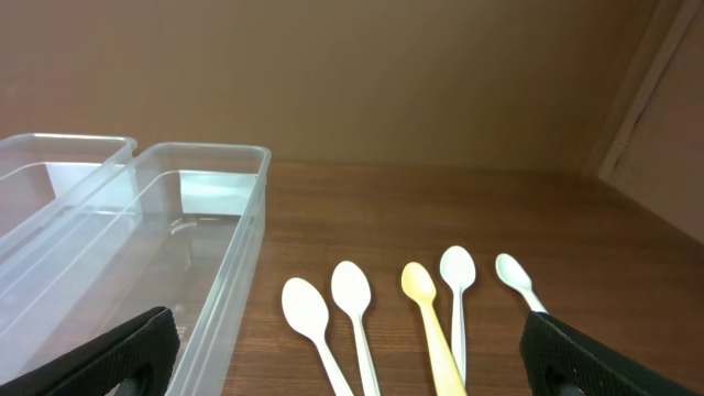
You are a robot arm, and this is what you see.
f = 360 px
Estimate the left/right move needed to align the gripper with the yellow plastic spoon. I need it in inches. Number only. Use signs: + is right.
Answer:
2.6
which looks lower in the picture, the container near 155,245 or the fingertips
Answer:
the fingertips
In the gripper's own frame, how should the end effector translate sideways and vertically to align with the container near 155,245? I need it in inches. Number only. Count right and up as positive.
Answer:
-8.4, -5.5
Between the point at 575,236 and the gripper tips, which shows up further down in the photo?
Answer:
the gripper tips
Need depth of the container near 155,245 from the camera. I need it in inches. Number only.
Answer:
15.3
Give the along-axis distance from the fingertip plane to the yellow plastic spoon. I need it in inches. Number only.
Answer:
8.6
